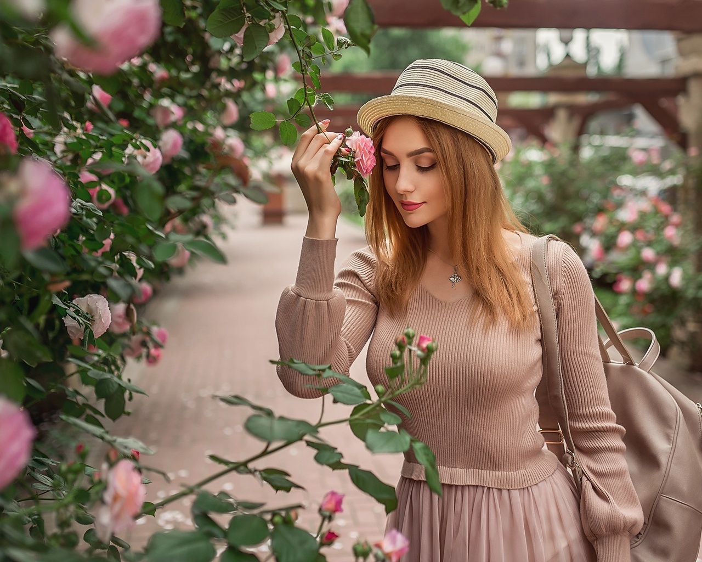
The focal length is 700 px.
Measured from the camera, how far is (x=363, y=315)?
5.76 ft

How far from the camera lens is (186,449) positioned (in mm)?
4562

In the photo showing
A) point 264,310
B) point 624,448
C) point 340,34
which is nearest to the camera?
point 624,448

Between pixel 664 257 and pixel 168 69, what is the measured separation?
484 cm

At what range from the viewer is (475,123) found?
155cm

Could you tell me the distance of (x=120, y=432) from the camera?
4.80m

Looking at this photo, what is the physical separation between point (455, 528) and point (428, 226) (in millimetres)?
732

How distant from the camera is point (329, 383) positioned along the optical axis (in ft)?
5.48

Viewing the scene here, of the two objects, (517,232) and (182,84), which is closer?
(517,232)

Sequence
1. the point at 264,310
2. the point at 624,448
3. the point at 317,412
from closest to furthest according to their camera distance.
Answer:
the point at 624,448
the point at 317,412
the point at 264,310

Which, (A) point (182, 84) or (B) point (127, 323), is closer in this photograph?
(B) point (127, 323)

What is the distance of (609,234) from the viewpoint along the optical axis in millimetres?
7488

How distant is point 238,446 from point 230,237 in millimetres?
14179

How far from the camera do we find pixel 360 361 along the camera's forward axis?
23.3 ft

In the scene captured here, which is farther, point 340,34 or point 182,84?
point 340,34

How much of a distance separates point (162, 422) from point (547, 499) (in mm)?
3979

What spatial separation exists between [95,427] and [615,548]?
1163mm

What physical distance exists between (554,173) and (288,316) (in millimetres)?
8956

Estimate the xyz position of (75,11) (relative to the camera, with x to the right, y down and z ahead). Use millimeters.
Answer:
(-213, -208, 540)

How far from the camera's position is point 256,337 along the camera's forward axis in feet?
25.9

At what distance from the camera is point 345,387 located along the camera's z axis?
0.94m

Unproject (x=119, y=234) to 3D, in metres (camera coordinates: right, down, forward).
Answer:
(-0.45, -0.09, 1.35)

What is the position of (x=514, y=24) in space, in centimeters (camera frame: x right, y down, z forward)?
(104, -163, 446)
